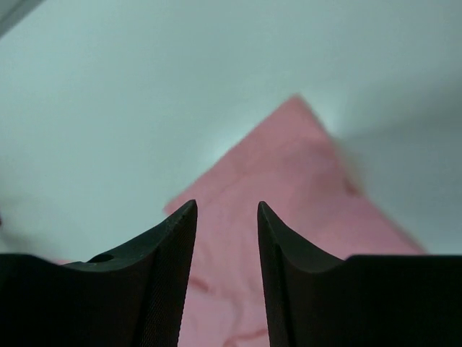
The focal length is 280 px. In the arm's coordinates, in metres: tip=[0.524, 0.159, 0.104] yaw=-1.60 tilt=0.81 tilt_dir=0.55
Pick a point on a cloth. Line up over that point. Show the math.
Cloth: pixel (286, 165)
Spot straight below the gripper: (284, 176)
Offset right in the picture: about 0.001 m
Offset up in the picture: about 0.008 m
Picture right, in the arm's axes = (cos(yaw), sin(yaw)) = (cos(-1.60), sin(-1.60)) = (-0.029, -1.000)
Picture up, in the arm's axes = (-sin(yaw), cos(yaw)) = (1.000, -0.029)
Move = offset right * picture right + offset up * picture up = 0.001 * (-0.029, -1.000) + 0.008 * (1.000, -0.029) = (0.008, -0.001) m
Goal = tip + move = (0.524, 0.159) + (0.008, -0.001) = (0.532, 0.158) m
Distance to move = sqrt(0.008^2 + (-0.001)^2) = 0.008 m
Lined up already (within 0.02 m)? 0.008 < 0.02, so yes
